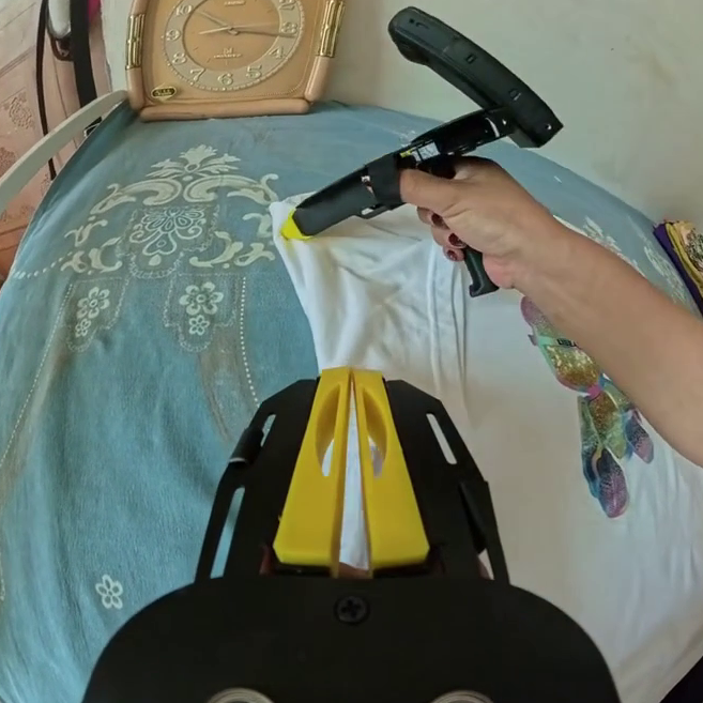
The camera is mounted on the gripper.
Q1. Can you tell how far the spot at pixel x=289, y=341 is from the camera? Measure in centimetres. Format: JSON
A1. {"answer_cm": 34.6}

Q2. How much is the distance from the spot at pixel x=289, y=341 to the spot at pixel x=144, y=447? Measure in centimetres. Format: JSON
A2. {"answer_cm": 19.9}

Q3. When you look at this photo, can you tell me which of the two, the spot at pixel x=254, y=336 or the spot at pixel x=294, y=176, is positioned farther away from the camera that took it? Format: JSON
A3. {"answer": "spot at pixel x=294, y=176"}

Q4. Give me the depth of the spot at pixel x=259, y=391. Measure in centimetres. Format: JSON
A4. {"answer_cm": 30.8}

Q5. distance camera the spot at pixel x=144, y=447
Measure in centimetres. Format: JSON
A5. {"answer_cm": 25.4}

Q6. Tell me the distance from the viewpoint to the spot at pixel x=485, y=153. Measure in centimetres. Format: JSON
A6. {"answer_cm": 76.8}

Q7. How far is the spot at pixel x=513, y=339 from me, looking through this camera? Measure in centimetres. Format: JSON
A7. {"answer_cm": 41.1}

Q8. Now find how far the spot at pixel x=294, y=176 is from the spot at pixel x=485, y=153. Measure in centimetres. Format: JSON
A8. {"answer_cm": 63.3}

